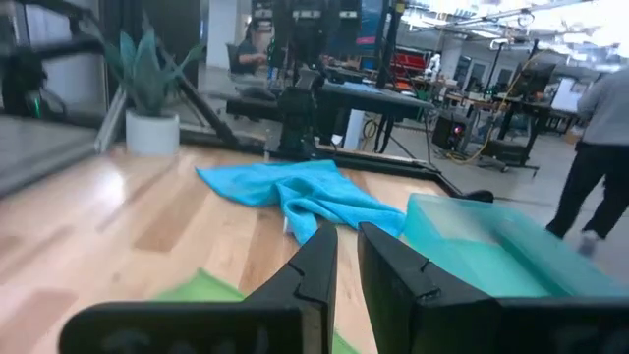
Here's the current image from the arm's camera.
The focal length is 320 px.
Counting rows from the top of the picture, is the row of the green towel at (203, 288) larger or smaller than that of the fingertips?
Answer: larger
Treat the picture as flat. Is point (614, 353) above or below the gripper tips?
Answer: below
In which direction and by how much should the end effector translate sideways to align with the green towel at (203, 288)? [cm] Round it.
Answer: 12 cm to the left
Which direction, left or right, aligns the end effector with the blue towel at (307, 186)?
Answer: left
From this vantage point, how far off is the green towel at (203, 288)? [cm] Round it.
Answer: 32 cm
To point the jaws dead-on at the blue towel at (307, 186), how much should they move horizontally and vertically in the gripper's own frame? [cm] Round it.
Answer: 2 cm to the left, 14 cm down
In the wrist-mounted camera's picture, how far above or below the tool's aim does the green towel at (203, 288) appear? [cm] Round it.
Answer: 16 cm down
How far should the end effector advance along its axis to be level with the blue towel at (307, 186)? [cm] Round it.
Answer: 39 cm
